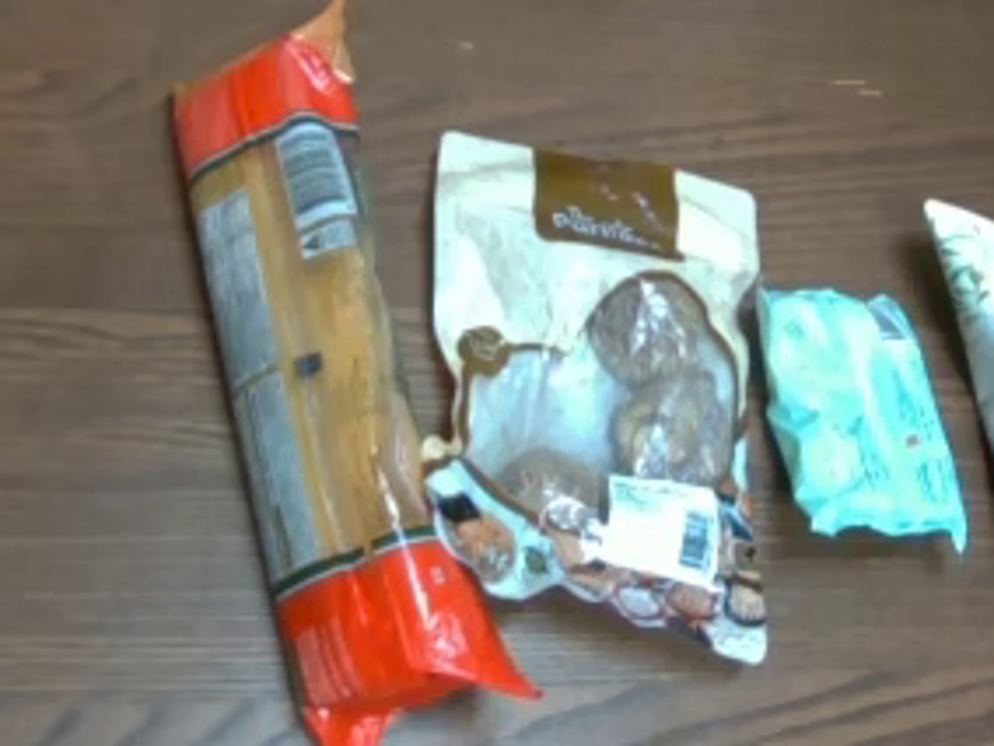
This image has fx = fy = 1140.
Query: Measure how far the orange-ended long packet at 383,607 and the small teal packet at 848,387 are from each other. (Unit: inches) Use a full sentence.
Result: The straight-line distance between the orange-ended long packet at 383,607 and the small teal packet at 848,387 is 9.1 inches.
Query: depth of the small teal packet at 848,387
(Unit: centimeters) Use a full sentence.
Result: The small teal packet at 848,387 lies at roughly 49.2 centimeters from the camera.
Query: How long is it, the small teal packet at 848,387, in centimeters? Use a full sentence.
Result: In the real world, the longest dimension of the small teal packet at 848,387 is about 11.3 centimeters.
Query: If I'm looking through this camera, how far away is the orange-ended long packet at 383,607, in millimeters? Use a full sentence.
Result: Relative to the camera, the orange-ended long packet at 383,607 sits at a depth of 389 millimeters.
